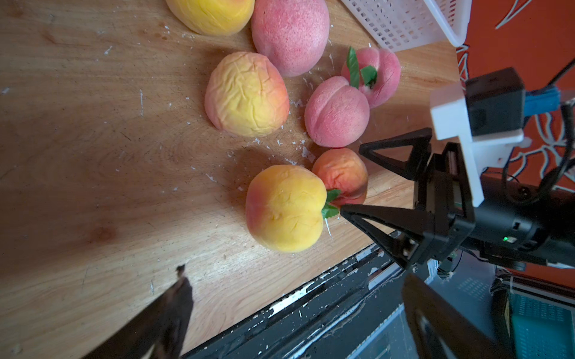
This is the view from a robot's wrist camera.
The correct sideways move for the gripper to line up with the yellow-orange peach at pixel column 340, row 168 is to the right.
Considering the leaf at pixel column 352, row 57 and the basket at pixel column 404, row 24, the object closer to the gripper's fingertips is the leaf.
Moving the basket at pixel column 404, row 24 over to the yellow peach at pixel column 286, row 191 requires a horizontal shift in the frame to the left.
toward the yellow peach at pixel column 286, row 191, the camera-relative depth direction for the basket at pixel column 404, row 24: closer
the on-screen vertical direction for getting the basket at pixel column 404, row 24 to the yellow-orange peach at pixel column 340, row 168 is down
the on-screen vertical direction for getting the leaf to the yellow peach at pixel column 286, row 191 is down
